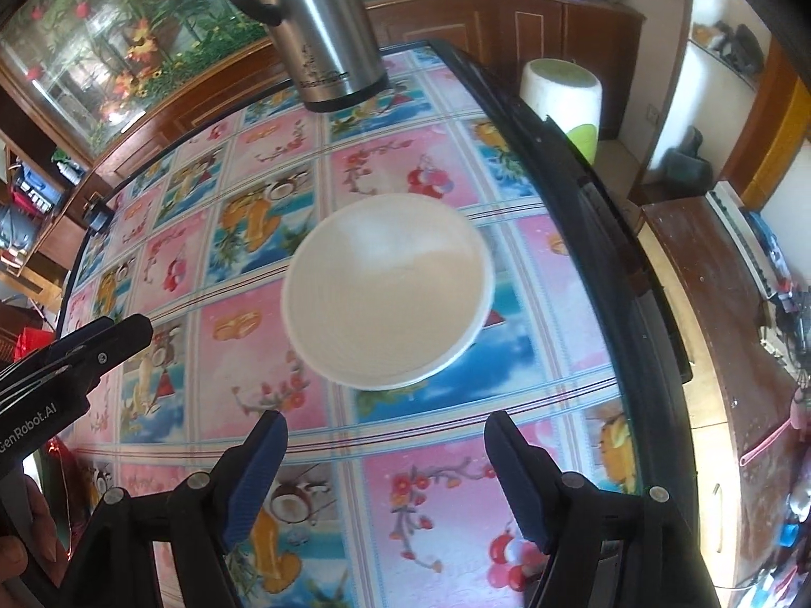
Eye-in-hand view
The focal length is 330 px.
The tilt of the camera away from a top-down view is 27 deg.
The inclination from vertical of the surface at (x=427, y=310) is 81 deg.
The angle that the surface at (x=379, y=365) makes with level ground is 57 deg.
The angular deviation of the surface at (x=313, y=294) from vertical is 40 deg.
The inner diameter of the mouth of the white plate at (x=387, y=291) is 11.6cm.
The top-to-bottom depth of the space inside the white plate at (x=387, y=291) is 4.3cm.
